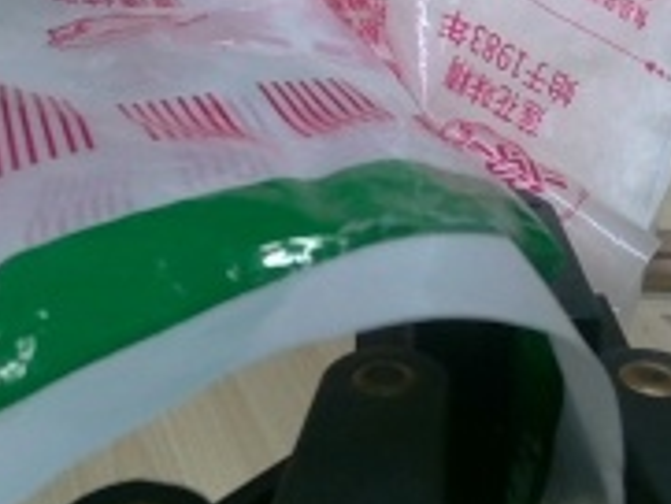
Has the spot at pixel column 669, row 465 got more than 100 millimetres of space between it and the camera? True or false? False.
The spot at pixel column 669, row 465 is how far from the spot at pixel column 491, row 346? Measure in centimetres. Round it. ~2 centimetres.
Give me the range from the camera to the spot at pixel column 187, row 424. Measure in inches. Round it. ~10 inches.
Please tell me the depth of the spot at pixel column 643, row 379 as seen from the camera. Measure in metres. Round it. ~0.07 metres.
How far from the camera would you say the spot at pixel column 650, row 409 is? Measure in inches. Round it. ~3 inches.
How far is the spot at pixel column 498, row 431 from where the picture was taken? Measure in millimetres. ~81 millimetres.
